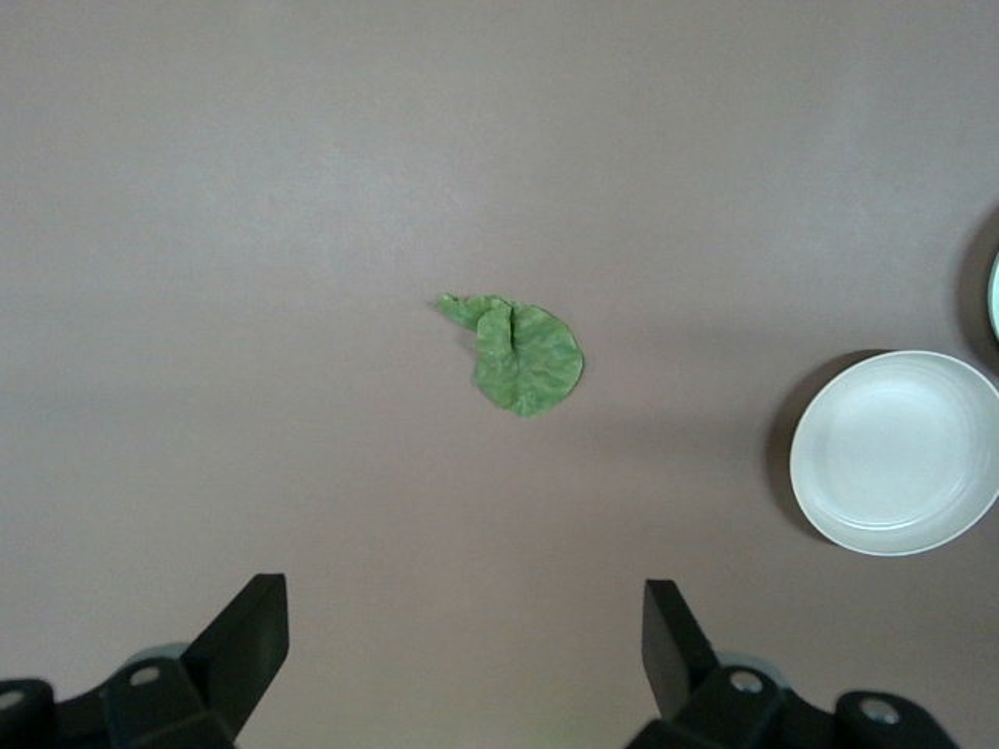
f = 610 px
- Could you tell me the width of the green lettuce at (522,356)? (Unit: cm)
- approx. 9.2 cm
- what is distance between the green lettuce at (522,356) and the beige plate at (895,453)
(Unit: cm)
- approx. 36.3 cm
